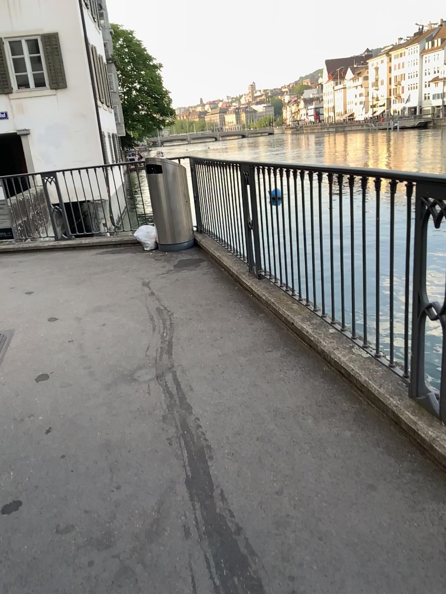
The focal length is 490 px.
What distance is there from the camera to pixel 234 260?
4863mm

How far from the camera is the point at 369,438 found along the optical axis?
2.24m

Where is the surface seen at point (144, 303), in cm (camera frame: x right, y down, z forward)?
(-70, 8, 436)

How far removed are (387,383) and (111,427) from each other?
1406 millimetres

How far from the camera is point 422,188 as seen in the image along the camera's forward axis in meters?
1.93

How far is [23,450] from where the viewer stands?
2416 mm

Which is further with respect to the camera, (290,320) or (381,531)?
(290,320)

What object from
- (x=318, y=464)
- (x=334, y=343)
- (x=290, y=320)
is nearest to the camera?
(x=318, y=464)

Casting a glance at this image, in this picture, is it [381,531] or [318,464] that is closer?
[381,531]

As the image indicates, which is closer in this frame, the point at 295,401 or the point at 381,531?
the point at 381,531

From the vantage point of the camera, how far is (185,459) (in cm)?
224

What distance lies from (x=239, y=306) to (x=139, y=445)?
1.91 metres

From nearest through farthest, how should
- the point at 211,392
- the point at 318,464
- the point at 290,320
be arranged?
1. the point at 318,464
2. the point at 211,392
3. the point at 290,320

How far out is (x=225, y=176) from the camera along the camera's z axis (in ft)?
15.5

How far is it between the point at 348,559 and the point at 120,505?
2.96 feet

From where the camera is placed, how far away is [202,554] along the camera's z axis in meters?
1.72

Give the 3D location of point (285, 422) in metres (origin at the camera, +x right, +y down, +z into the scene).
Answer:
(0.30, 0.63, 2.44)

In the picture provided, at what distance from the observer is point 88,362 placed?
3.32 metres

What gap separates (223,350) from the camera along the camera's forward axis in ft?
10.8

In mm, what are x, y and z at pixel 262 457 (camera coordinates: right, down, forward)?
(172, 721, 2199)

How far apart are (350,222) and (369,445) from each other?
105cm

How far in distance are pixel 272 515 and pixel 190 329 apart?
1.95 meters

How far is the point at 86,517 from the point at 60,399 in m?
1.03
